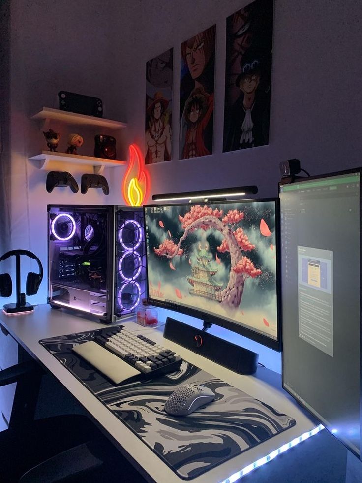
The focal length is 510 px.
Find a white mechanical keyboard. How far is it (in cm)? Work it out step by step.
Location: (127, 355)
Edge pixels: (75, 346), (181, 363)
Size in the image = √((181 - 75)² + (363 - 346)²) = 107 px
True size ≈ 31.4 cm
Depth = focal length × true size / size in the image = 510 × 31.4 / 107 = 149.7 cm
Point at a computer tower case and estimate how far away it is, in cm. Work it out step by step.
Location: (96, 259)
Edge pixels: (85, 206), (108, 322)
Size in the image = √((108 - 85)² + (322 - 206)²) = 118 px
True size ≈ 46.2 cm
Depth = focal length × true size / size in the image = 510 × 46.2 / 118 = 199.7 cm
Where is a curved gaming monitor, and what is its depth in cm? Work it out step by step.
Location: (218, 264)
Edge pixels: (145, 206), (280, 332)
Size in the image = √((280 - 145)² + (332 - 206)²) = 185 px
True size ≈ 55.7 cm
Depth = focal length × true size / size in the image = 510 × 55.7 / 185 = 153.6 cm
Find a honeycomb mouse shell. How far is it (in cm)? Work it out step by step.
Location: (188, 399)
Edge pixels: (165, 408), (212, 391)
Size in the image = √((212 - 165)² + (408 - 391)²) = 50 px
True size ≈ 12.4 cm
Depth = focal length × true size / size in the image = 510 × 12.4 / 50 = 126.5 cm
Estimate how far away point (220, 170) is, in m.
1.728
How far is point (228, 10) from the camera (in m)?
1.664
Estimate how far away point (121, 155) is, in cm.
230.9
